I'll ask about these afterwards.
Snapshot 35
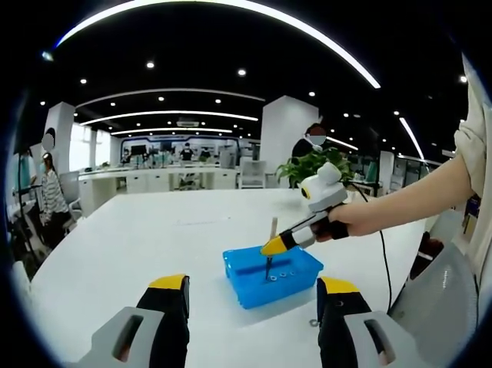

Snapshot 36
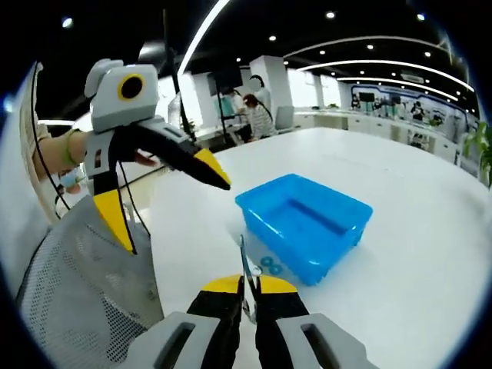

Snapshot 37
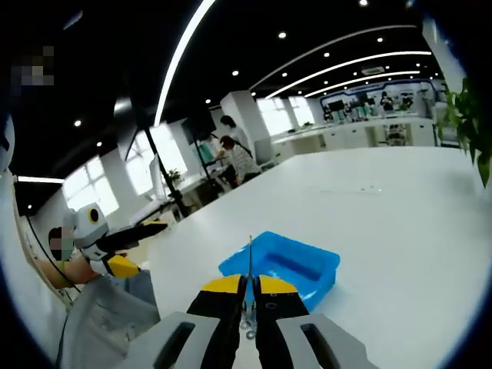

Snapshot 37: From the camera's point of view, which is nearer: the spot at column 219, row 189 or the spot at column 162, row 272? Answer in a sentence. Comparing how far the spot at column 219, row 189 and the spot at column 162, row 272 are from the camera, the nearer is the spot at column 162, row 272.
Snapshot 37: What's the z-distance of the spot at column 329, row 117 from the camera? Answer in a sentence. In camera coordinates, the spot at column 329, row 117 has a depth of 4.78 m.
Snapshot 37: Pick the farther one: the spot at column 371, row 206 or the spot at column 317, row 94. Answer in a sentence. Of the spot at column 371, row 206 and the spot at column 317, row 94, the one sitting further away is the spot at column 317, row 94.
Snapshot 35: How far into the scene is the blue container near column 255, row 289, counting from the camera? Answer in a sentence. The blue container near column 255, row 289 has a depth from the camera of 0.22 m.
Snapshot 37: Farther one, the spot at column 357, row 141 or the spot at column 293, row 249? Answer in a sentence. Depth comparison of the spot at column 357, row 141 and the spot at column 293, row 249: the farther is the spot at column 357, row 141.
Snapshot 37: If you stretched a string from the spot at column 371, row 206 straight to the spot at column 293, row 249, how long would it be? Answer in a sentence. distance from the spot at column 371, row 206 to the spot at column 293, row 249 is roughly 0.24 m
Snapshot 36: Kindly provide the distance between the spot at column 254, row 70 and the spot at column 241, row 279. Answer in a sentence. The distance from the spot at column 254, row 70 to the spot at column 241, row 279 is 4.72 m.
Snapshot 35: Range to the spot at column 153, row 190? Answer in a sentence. The distance from the camera to the spot at column 153, row 190 comes out to 2.27 m.
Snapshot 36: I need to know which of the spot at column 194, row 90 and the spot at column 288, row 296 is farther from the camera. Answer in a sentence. From the camera's viewpoint, the farther of the spot at column 194, row 90 and the spot at column 288, row 296 is the spot at column 194, row 90.
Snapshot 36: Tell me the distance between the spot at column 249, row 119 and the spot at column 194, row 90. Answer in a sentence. The vector from the spot at column 249, row 119 to the spot at column 194, row 90 has a length of 2.66 m.
